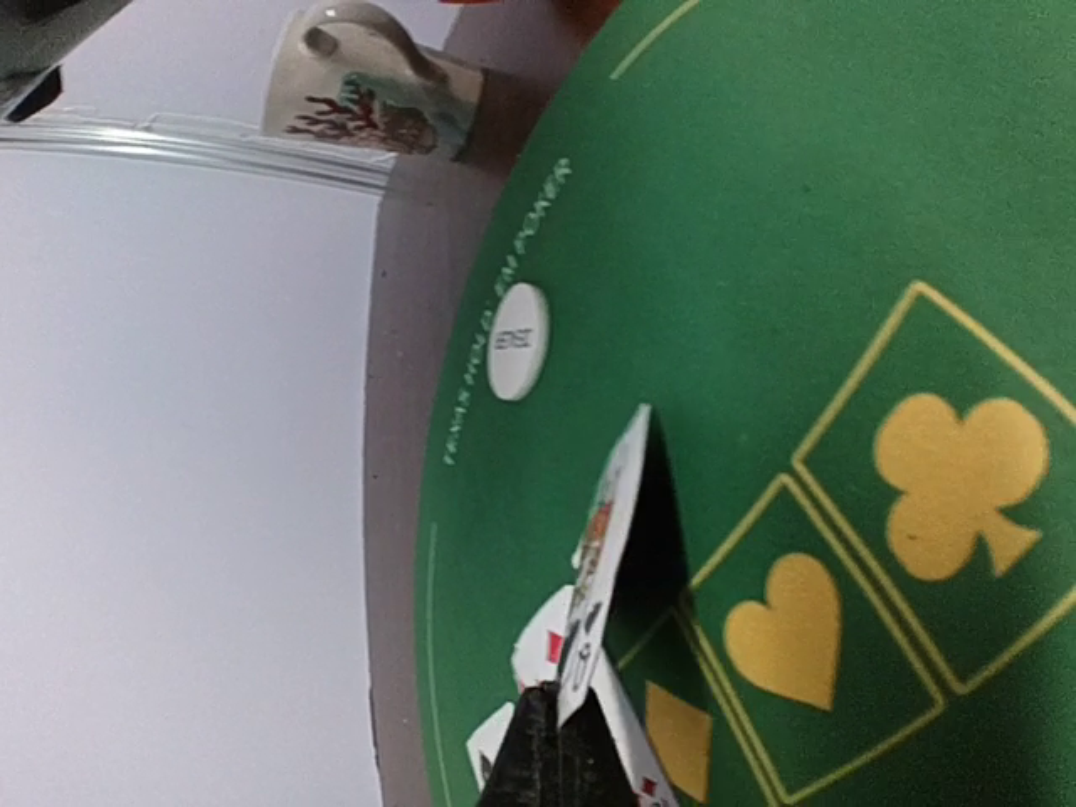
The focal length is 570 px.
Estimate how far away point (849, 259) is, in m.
0.095
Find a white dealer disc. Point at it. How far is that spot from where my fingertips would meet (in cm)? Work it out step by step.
Where the fingertips would meet: at (559, 709), depth ~ 9.3 cm
White dealer disc: at (513, 360), depth ~ 21.9 cm
Forward = object depth - fingertip depth = 21.9 - 9.3 = 12.6 cm
Right of the fingertips ~ -1.7 cm
Down from the fingertips ~ -7.6 cm
Total distance = sqrt(forward**2 + right**2 + down**2) = sqrt(12.6**2 + (-1.7)**2 + (-7.6)**2) = 14.8 cm
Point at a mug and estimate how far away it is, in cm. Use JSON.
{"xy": [353, 83], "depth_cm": 29.1}
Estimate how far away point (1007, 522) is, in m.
0.065
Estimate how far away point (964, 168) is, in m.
0.072
